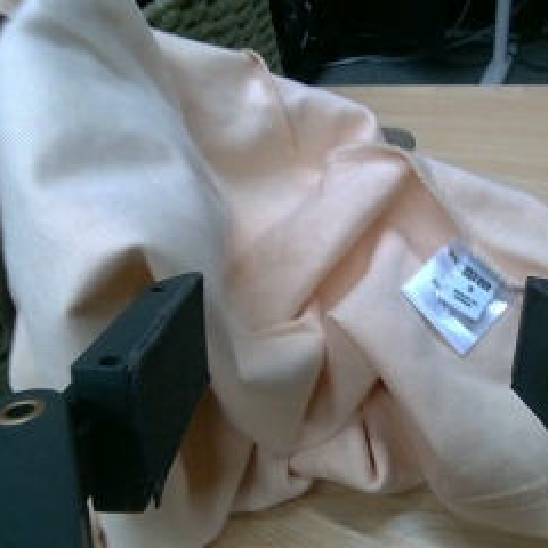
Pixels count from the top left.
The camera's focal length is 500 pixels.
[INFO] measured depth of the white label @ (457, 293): 17.1 centimeters
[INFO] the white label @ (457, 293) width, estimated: 3.0 centimeters
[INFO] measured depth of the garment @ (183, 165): 14.1 centimeters
